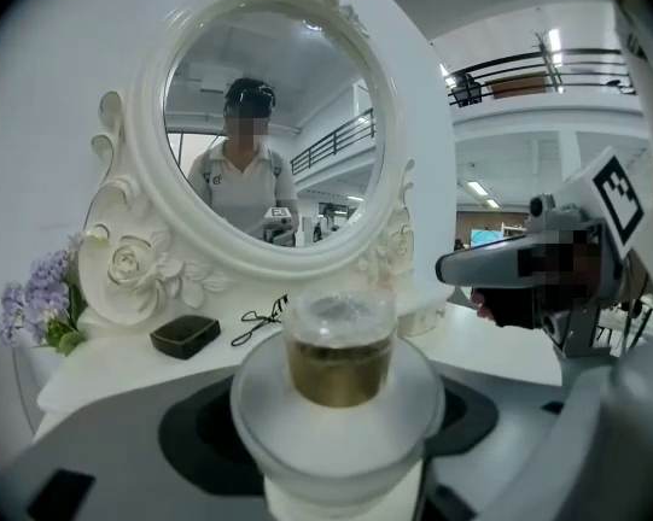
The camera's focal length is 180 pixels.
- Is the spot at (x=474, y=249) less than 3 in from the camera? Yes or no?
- no
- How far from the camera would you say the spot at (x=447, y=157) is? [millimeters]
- 655 mm
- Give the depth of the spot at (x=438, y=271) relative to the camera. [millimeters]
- 135 mm
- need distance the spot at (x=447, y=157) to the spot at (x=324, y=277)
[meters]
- 0.793 m
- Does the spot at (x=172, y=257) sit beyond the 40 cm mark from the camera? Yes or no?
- no
